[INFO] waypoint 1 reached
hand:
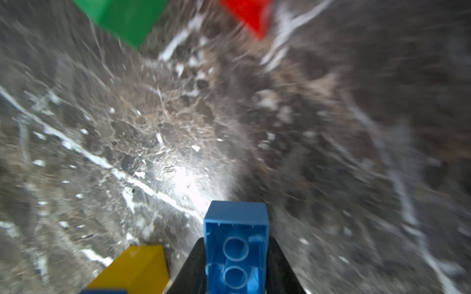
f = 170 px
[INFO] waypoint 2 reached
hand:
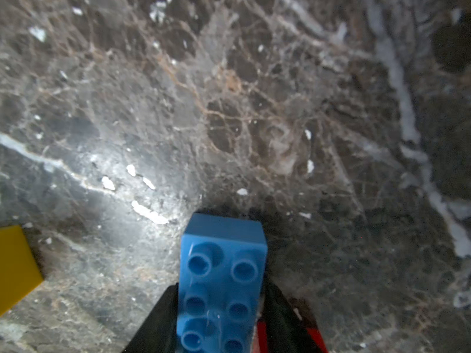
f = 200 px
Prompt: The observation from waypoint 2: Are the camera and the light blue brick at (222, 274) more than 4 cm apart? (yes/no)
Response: Yes.

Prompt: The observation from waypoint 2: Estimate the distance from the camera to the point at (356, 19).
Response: Somewhere near 7 cm.

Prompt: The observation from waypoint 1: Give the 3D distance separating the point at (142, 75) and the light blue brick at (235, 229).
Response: I get 12 cm.

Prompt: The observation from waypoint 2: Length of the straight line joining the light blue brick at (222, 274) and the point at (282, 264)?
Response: Roughly 3 cm.

